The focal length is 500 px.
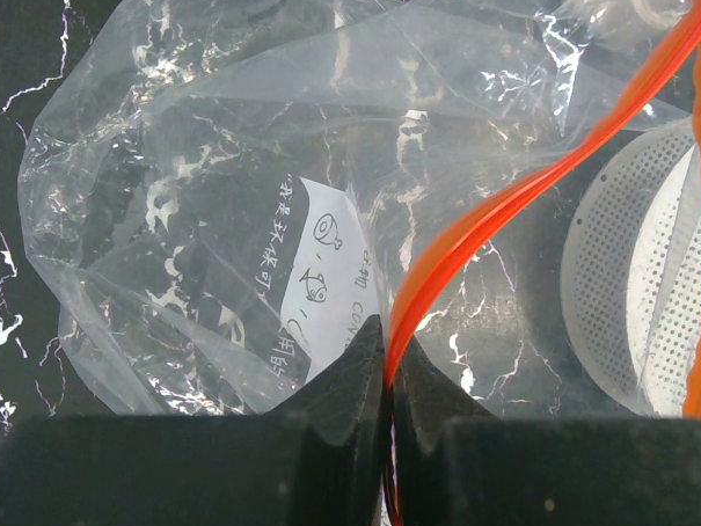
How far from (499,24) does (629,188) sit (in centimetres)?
11.4

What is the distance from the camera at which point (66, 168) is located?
0.870 ft

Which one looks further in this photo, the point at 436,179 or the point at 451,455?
the point at 436,179

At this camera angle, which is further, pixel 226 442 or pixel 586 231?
pixel 586 231

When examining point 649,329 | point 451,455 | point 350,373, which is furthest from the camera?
point 649,329

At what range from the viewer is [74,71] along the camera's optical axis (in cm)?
25.9

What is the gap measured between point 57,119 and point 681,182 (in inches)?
12.08

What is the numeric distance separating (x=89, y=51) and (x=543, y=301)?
0.919 ft

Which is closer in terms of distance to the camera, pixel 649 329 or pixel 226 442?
pixel 226 442

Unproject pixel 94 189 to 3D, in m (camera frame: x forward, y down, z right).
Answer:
(0.268, -0.038, -0.130)

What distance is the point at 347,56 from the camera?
10.61 inches

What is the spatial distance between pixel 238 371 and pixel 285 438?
26.0 centimetres

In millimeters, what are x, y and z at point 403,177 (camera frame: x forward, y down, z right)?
(281, -48, 31)

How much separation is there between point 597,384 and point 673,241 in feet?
0.355

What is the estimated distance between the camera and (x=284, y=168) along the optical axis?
0.275m

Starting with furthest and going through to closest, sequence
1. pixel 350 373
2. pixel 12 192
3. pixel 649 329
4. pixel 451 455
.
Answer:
1. pixel 12 192
2. pixel 649 329
3. pixel 350 373
4. pixel 451 455

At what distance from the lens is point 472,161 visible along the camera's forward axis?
28.0cm

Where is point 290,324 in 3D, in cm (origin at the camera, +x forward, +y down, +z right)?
(27.9, 3.4, -3.2)

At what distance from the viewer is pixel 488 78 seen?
0.893ft

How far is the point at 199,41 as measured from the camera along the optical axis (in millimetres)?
263

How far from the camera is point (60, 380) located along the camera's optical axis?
0.907 ft

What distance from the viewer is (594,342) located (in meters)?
0.270
